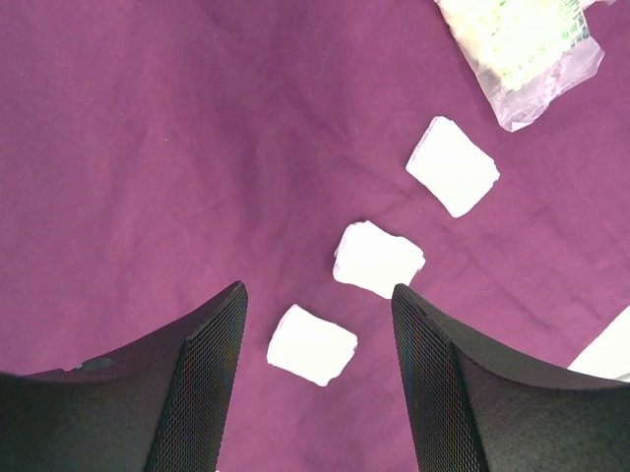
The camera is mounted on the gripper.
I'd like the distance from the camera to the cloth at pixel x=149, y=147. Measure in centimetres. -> 26.3
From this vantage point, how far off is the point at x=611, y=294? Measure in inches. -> 15.9
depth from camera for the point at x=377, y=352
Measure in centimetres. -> 35.9
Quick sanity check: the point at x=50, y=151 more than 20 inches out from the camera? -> no
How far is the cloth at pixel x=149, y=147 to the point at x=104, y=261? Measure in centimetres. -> 9.0
